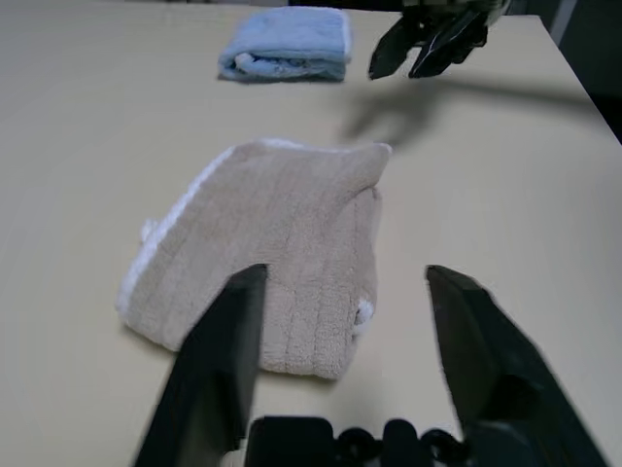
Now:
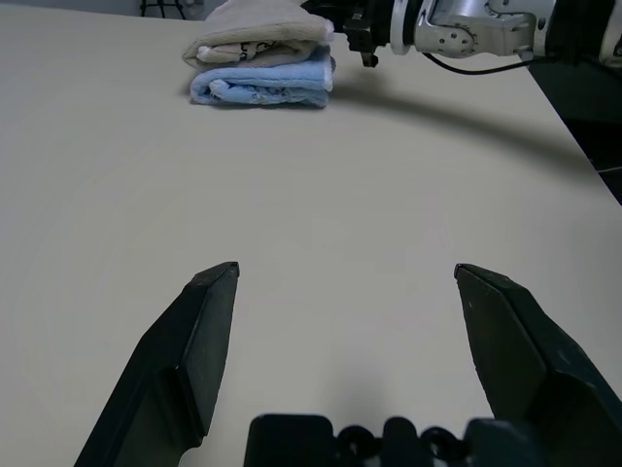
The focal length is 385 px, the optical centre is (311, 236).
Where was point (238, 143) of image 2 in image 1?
[261, 114]
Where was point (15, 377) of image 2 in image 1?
[76, 308]
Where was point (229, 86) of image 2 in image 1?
[254, 59]
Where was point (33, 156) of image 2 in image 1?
[78, 128]
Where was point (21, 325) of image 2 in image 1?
[78, 269]
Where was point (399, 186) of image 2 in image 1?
[413, 152]
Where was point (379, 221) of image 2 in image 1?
[391, 184]
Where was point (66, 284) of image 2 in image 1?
[112, 237]
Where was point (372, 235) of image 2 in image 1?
[384, 197]
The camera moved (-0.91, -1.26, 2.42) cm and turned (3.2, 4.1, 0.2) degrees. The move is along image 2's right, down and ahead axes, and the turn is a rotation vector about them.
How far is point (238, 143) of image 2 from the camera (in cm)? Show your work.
In image 1: (261, 114)
Lens distortion: small
Without the rotation = (261, 114) rotated by (-3.2, -4.1, -0.2) degrees = (233, 136)
Shift in y = 136 − 143 = -7 px, too small to triangulate
Depth by eye ≈ 36.1 cm
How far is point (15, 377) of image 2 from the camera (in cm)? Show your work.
In image 1: (76, 308)
Lens distortion: small
Without the rotation = (76, 308) rotated by (-3.2, -4.1, -0.2) degrees = (33, 336)
Shift in y = 336 − 377 = -41 px
Pixels from centre = 336 − 236 = 100 px
Depth = (focal length × move down − pixels from centre × move ahead) ÷ shift = (385 × (-1.26) − 100 × 2.42) ÷ (-41) = (-485.1 − 242) ÷ (-41) = -727.1 ÷ (-41) = 17.7 cm
